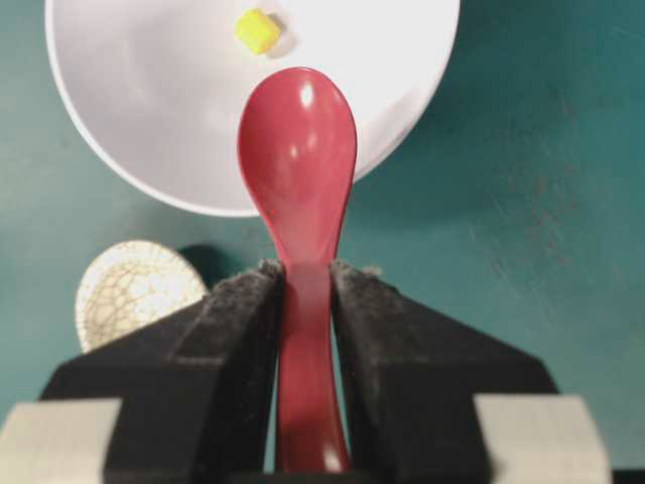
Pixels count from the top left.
[request] So how far away from us is pixel column 413, row 274 in this picture? Tell me briefly.
[reply] About 278 millimeters.
[request] So how far away from us is the bowl near column 152, row 112 in this picture? Tell me briefly.
[reply] About 257 millimeters.
[request] So how far away from us is the block near column 257, row 30 in this picture? Tell me briefly.
[reply] About 256 millimeters.
